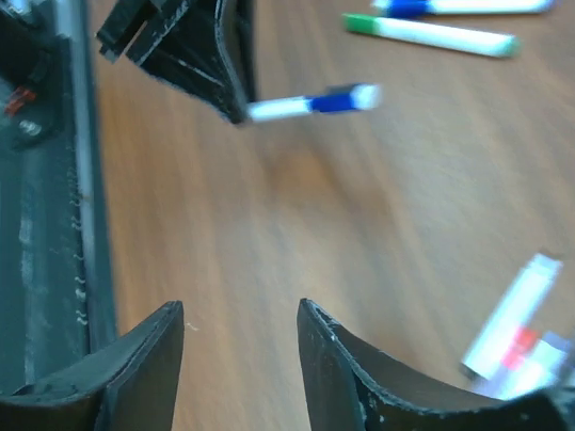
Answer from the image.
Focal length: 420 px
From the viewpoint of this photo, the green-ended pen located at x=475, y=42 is 283 millimeters away.
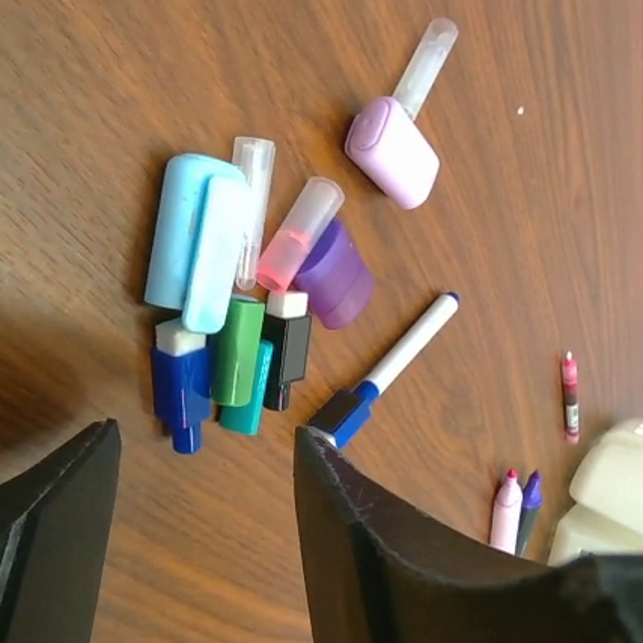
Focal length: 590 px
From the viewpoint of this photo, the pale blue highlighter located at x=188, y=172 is 146 millimeters away.
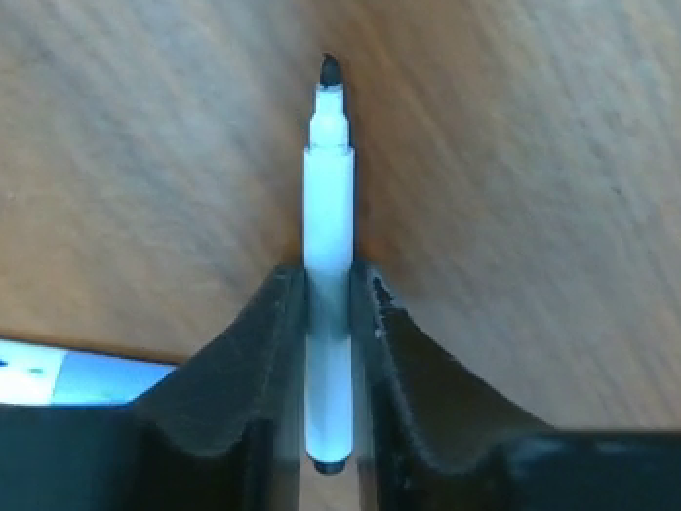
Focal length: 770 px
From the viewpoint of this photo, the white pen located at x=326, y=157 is 135 millimeters away.
